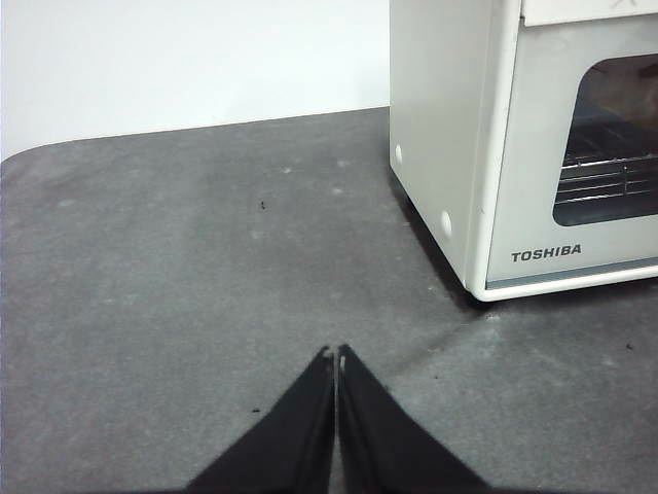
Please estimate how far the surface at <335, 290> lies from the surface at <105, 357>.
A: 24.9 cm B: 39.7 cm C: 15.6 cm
C: 15.6 cm
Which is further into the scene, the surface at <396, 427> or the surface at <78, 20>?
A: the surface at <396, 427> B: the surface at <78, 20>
B: the surface at <78, 20>
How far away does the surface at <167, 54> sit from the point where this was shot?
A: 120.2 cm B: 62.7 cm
B: 62.7 cm
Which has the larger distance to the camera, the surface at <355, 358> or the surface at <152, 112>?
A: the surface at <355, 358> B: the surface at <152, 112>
B: the surface at <152, 112>
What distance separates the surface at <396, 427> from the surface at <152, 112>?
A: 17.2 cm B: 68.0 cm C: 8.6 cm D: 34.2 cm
B: 68.0 cm
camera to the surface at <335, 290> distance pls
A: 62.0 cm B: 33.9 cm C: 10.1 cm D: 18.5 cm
B: 33.9 cm
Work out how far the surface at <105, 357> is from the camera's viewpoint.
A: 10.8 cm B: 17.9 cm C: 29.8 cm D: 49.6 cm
C: 29.8 cm
